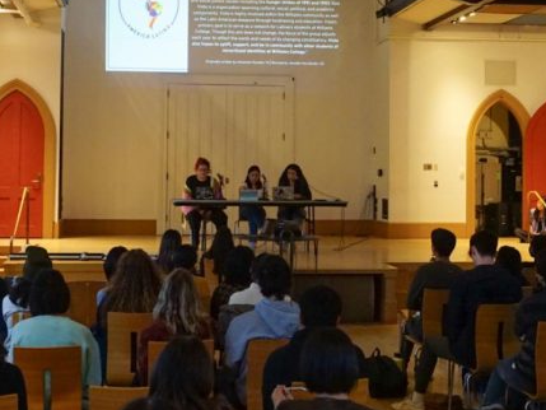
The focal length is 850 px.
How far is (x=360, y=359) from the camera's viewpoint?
3.93 m

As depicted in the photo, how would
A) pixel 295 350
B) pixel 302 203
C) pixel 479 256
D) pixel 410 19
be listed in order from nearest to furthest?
pixel 295 350, pixel 479 256, pixel 302 203, pixel 410 19

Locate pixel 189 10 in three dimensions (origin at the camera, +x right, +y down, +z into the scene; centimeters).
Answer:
(-133, -307, 1326)

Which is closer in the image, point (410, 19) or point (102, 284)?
point (102, 284)

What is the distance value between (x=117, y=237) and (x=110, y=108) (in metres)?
2.07

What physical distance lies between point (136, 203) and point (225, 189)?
1.45m

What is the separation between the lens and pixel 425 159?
13.5 m

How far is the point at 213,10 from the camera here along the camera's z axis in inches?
528

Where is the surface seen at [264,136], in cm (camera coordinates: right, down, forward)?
(-15, -113, 1399)

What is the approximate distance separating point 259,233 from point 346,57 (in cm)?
466

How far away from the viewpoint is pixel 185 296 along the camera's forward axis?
395 centimetres

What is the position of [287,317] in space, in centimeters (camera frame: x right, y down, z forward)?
(6, 52, 400)

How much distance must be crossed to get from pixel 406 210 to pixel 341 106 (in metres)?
2.10

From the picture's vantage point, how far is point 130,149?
13.7 meters

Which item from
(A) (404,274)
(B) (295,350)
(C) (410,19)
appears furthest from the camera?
(C) (410,19)

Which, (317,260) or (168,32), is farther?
(168,32)

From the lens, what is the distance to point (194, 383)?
2492 mm

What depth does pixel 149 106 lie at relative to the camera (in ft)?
44.9

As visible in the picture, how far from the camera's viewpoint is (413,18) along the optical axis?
12.9 m

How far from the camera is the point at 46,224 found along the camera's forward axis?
12664 mm

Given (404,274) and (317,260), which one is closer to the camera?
(404,274)

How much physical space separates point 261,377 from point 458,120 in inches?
411

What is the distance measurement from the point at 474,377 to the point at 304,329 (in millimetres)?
2723
